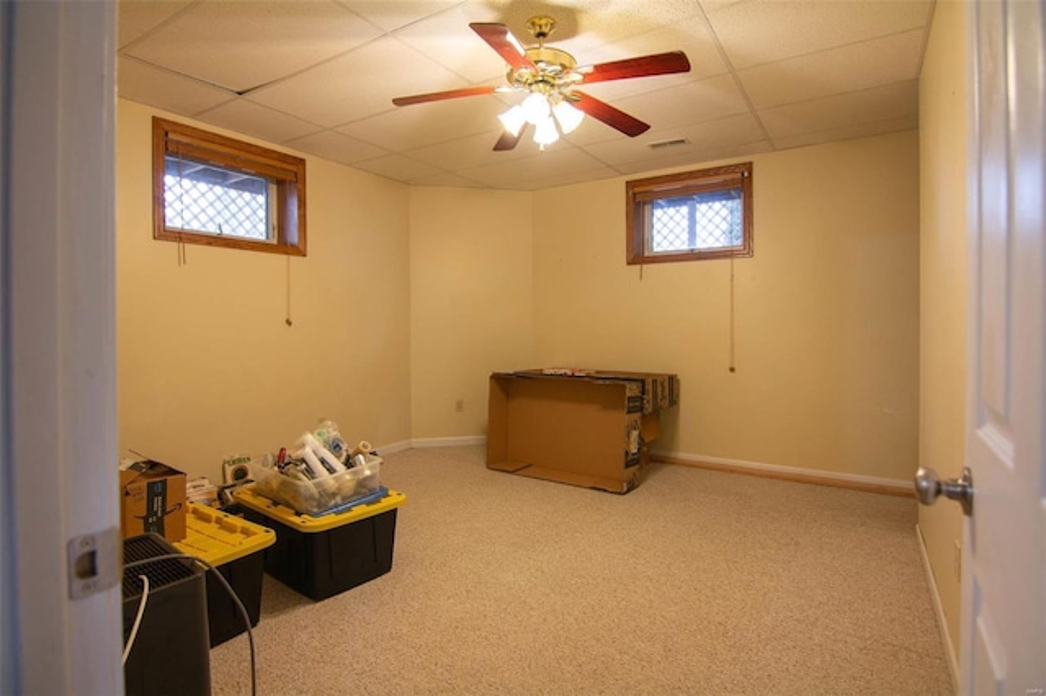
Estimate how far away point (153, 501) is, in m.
2.027
